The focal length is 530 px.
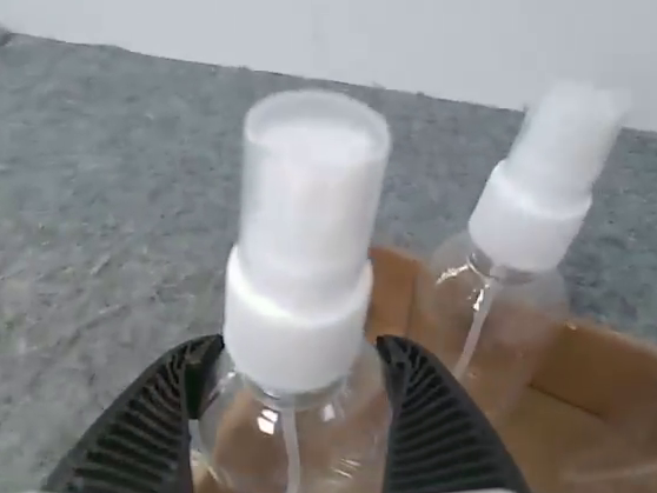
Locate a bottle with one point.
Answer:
(304, 227)

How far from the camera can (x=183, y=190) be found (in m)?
0.31

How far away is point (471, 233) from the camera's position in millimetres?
137

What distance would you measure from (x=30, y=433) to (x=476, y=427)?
0.20 metres

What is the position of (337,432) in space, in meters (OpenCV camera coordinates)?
(0.002, 0.037, 0.105)

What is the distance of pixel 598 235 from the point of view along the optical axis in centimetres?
28.6

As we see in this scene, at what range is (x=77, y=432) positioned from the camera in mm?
216

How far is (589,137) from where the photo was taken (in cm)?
11.0

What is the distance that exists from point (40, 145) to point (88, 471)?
0.31 metres

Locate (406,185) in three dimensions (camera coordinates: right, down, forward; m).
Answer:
(0.046, -0.036, 0.310)

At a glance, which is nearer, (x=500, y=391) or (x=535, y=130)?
(x=535, y=130)

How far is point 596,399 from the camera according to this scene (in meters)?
0.21

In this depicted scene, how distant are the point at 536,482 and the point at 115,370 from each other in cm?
17.8

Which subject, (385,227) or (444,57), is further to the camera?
(444,57)

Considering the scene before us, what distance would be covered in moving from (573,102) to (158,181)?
0.827 feet

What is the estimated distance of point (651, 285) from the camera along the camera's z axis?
0.27 m

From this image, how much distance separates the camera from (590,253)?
0.28m

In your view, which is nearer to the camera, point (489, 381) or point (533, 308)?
point (533, 308)
